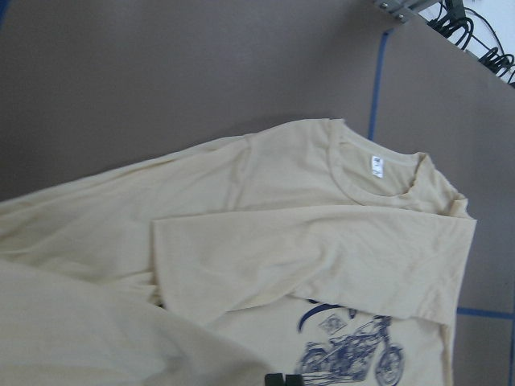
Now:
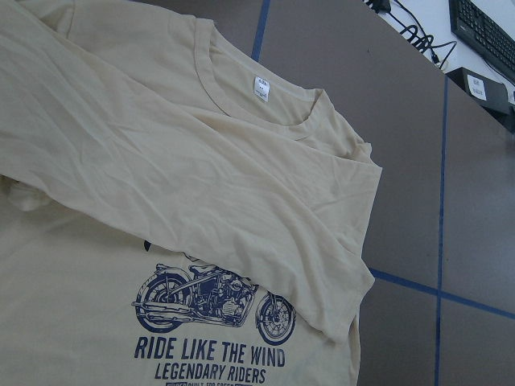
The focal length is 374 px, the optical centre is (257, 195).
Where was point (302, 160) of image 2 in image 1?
[410, 226]
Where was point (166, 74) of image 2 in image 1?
[306, 176]
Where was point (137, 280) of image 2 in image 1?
[296, 358]
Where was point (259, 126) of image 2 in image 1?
[375, 203]
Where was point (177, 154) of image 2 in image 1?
[319, 248]
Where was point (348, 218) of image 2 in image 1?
[446, 271]
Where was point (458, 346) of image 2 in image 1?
out of view
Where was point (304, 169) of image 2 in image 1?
[411, 233]
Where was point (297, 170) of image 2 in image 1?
[405, 236]
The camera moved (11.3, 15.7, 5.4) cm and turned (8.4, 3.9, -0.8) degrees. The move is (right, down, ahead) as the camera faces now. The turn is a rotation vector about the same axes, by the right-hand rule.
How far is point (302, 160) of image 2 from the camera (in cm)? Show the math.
In image 1: (410, 226)
Lens distortion: small
With the camera's turn undone = (410, 226) rotated by (-8.4, -3.9, 0.8) degrees = (383, 283)
Disparity in y = 283 - 160 = 123 px
Pixels from centre = 283 - 195 = 88 px
Depth = (focal length * move down - pixels from centre * move ahead) / disparity = (374 * 15.7 - 88 * 5.4) / 123 = (5871.8 - 475.2) / 123 = 5396.6 / 123 = 43.9 cm
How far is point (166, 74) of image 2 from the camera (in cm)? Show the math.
In image 1: (306, 176)
Lens distortion: small
With the camera's turn undone = (306, 176) rotated by (-8.4, -3.9, 0.8) degrees = (280, 231)
Disparity in y = 231 - 74 = 157 px
Pixels from centre = 231 - 195 = 36 px
Depth = (focal length * move down - pixels from centre * move ahead) / disparity = (374 * 15.7 - 36 * 5.4) / 157 = (5871.8 - 194.4) / 157 = 5677.4 / 157 = 36.2 cm
